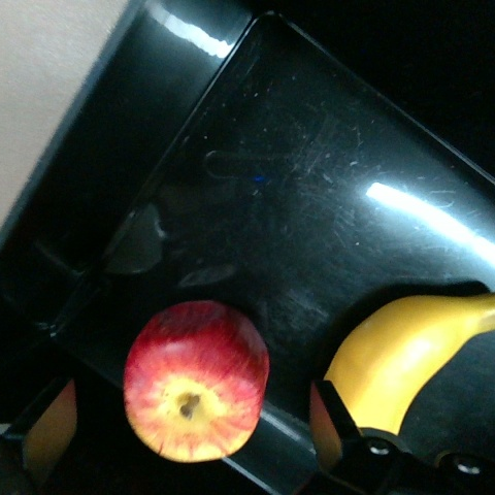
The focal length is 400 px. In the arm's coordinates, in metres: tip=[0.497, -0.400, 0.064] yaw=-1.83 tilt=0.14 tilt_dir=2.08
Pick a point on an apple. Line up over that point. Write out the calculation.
Apple: at (197, 366)
Where the gripper would land: (194, 397)
Offset right in the picture ≈ 0.002 m
Offset up in the picture ≈ 0.014 m
Picture right, in the arm's axes = (cos(yaw), sin(yaw)) = (cos(-1.83), sin(-1.83)) = (-0.256, -0.967)
Picture up, in the arm's axes = (-sin(yaw), cos(yaw)) = (0.967, -0.256)
Move = offset right × picture right + offset up × picture up = 0.002 × (-0.256, -0.967) + 0.014 × (0.967, -0.256) = (0.013, -0.006) m
Goal = tip + move = (0.497, -0.400) + (0.013, -0.006) = (0.510, -0.406) m
Distance to move = √(0.013² + (-0.006)²) = 0.014 m
Lined up to begin with (within 0.02 m)? 0.014 < 0.02, so yes
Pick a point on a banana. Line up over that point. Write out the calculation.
Banana: at (390, 356)
Where the gripper would land: (194, 397)
Offset right in the picture ≈ 0.088 m
Offset up in the picture ≈ 0.007 m
Picture right, in the arm's axes = (cos(yaw), sin(yaw)) = (cos(-1.83), sin(-1.83)) = (-0.256, -0.967)
Picture up, in the arm's axes = (-sin(yaw), cos(yaw)) = (0.967, -0.256)
Move = offset right × picture right + offset up × picture up = 0.088 × (-0.256, -0.967) + 0.007 × (0.967, -0.256) = (-0.016, -0.087) m
Goal = tip + move = (0.497, -0.400) + (-0.016, -0.087) = (0.481, -0.487) m
Distance to move = √((-0.016)² + (-0.087)²) = 0.088 m
Lined up to begin with (within 0.02 m)? 0.088 ≥ 0.02, so no
